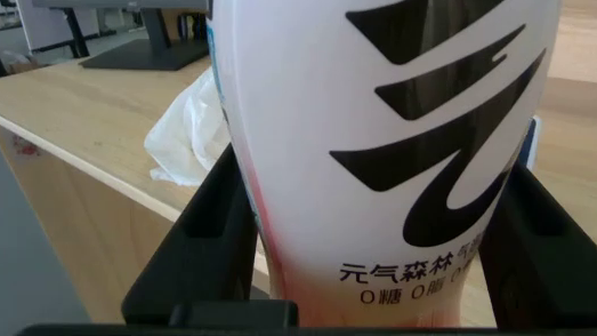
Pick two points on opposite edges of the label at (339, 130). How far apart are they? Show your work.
True size ≈ 5.9 cm
Edge pixels: (230, 130), (527, 130)
Size in the image = 527 − 230 = 297 px
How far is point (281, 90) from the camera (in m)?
0.062
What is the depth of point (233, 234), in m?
0.080
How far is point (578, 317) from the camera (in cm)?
6.3
